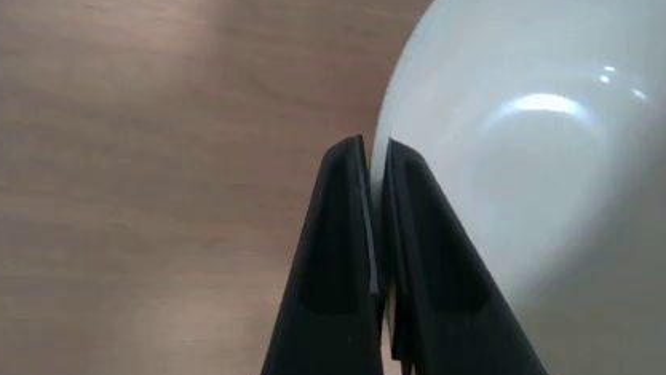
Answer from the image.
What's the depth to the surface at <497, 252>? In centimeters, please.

16.2

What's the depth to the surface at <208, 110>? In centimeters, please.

13.7

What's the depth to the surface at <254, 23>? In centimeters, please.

14.8

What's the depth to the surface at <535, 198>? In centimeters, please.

16.1

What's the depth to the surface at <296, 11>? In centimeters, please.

15.2

